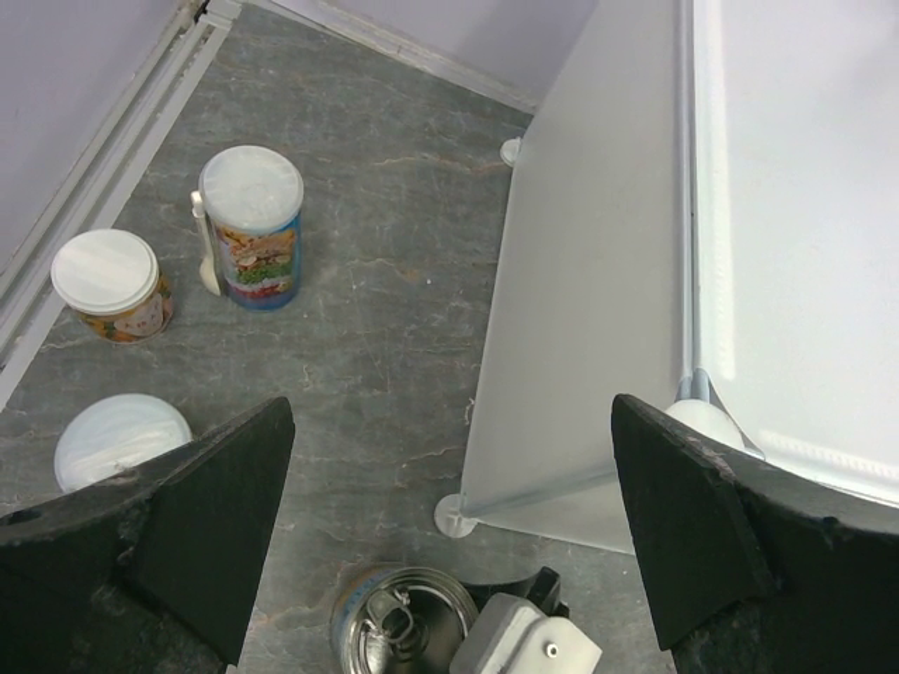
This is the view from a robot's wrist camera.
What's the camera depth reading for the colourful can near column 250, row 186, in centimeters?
36.5
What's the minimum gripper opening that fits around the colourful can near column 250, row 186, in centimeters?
5.8
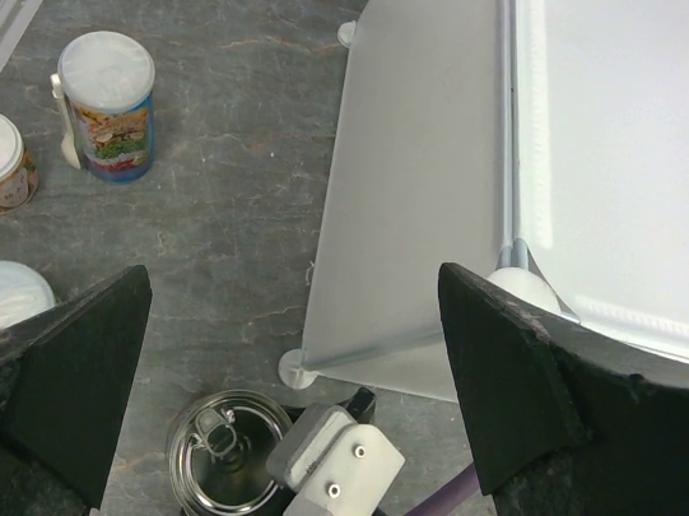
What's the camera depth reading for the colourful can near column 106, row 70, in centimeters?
35.8
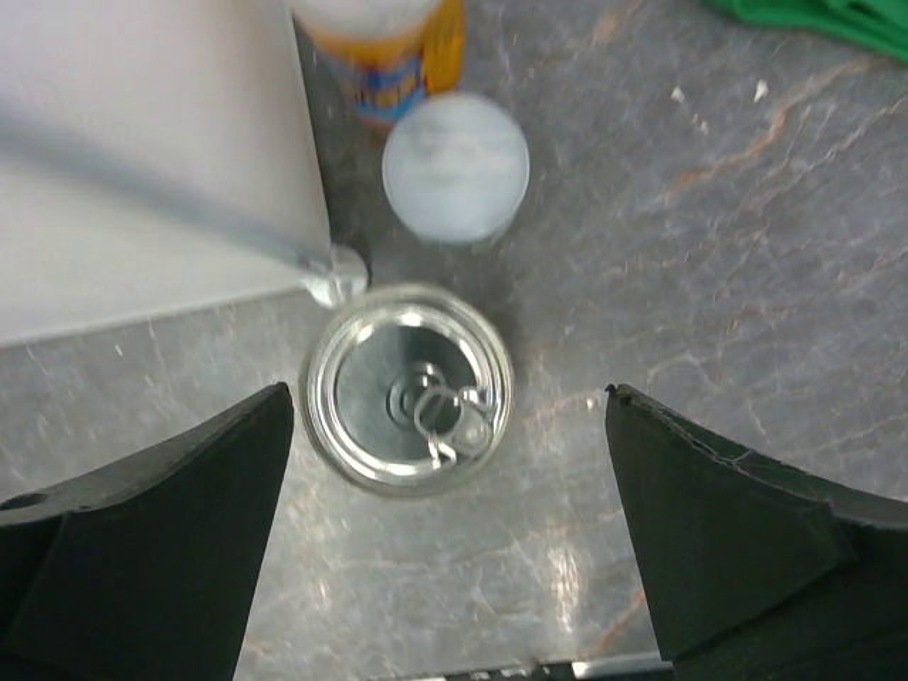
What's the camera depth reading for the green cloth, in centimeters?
29.7
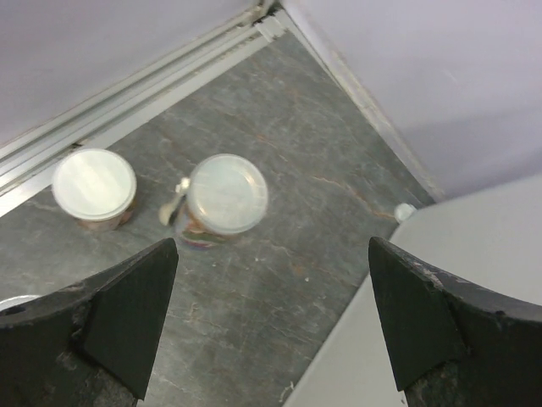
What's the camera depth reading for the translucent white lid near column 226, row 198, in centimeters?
26.3
